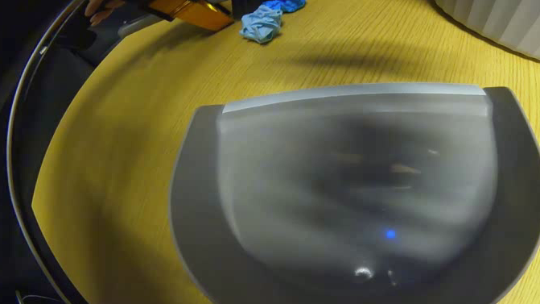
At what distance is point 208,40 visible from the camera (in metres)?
0.269

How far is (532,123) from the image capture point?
113 millimetres

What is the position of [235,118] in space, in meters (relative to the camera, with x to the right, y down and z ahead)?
(-0.026, -0.028, 0.188)

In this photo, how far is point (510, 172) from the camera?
97 millimetres

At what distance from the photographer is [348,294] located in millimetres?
118

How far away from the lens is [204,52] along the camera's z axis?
259mm

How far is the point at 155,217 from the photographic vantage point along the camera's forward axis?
7.39 inches

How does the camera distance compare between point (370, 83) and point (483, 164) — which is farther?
point (370, 83)

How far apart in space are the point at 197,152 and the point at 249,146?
3.6 cm

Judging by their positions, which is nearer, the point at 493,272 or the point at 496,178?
the point at 493,272

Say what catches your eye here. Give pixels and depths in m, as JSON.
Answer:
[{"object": "dustpan", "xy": [358, 192], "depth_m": 0.139}]

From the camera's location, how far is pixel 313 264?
5.26 inches

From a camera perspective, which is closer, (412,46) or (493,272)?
(493,272)

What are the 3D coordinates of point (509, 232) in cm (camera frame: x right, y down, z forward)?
(11.5, 4.0, 7.9)

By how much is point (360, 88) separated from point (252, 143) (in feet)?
0.271

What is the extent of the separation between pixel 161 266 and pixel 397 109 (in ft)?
0.685

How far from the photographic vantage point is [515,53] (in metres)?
0.142

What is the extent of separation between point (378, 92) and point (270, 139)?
0.078 m
